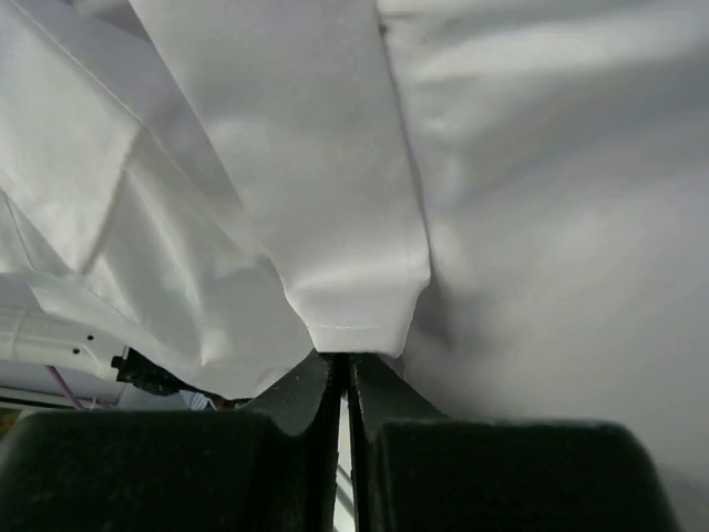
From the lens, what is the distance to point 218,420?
3.5 centimetres

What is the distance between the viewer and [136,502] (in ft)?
0.099

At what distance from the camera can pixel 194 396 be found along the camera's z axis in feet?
2.136

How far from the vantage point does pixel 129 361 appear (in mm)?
501

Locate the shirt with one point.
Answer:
(355, 266)

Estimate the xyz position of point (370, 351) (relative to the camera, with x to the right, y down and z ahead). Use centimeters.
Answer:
(0.4, 2.2, 11.4)

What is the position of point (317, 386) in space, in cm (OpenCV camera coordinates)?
(-0.8, 2.4, 9.0)

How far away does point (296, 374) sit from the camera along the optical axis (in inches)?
3.86

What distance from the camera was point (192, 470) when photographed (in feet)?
0.103

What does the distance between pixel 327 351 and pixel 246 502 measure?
83mm

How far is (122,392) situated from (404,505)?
0.956 m

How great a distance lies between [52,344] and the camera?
1.553 ft

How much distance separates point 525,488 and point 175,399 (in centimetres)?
74.8

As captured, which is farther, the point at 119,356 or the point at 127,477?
the point at 119,356

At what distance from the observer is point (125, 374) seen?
0.504 m

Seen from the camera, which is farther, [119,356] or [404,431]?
[119,356]

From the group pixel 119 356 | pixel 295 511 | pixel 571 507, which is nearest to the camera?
pixel 571 507

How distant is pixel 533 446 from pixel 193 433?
2.6 centimetres
